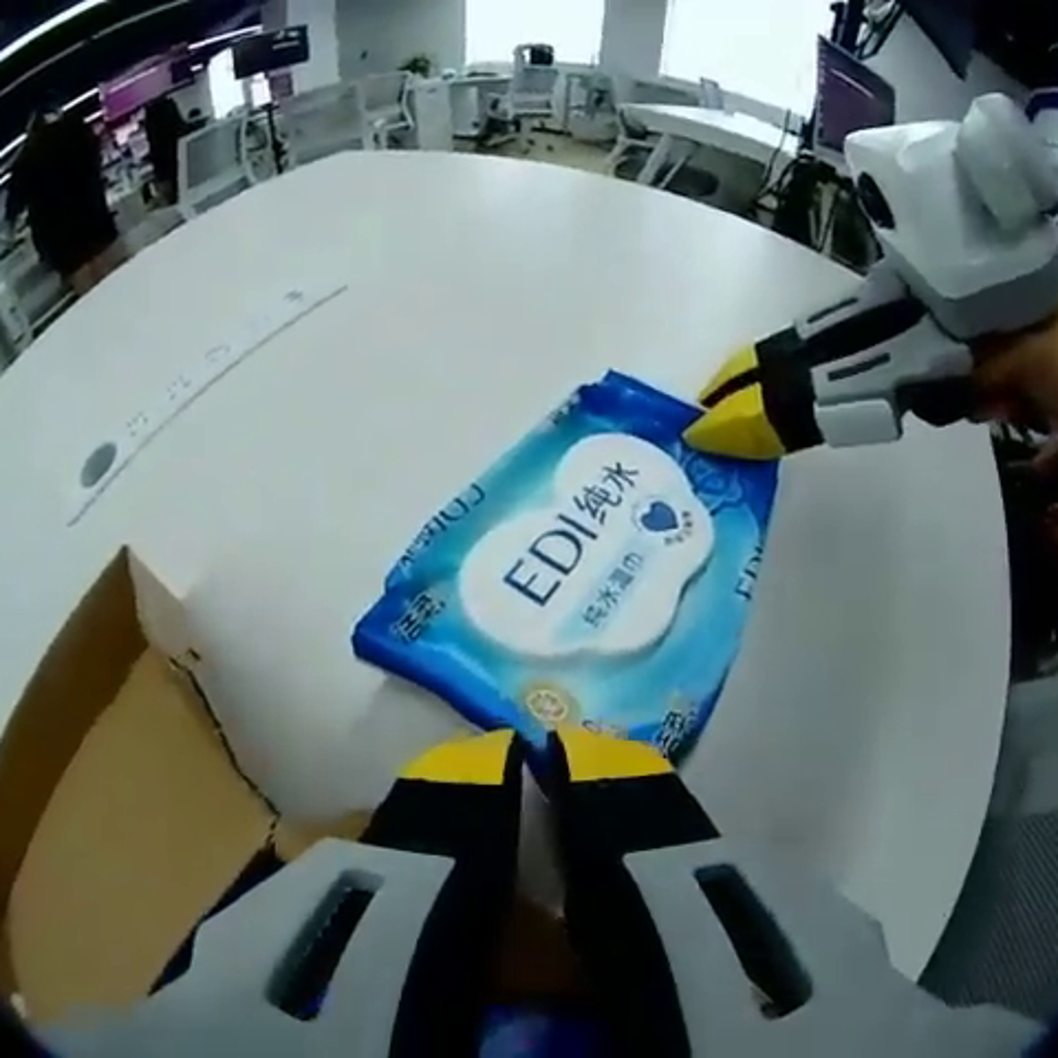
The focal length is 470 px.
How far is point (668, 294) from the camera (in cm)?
33.4
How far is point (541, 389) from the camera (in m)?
0.262
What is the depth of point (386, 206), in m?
0.443
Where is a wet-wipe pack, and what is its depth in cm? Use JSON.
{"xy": [578, 589], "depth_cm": 16.1}
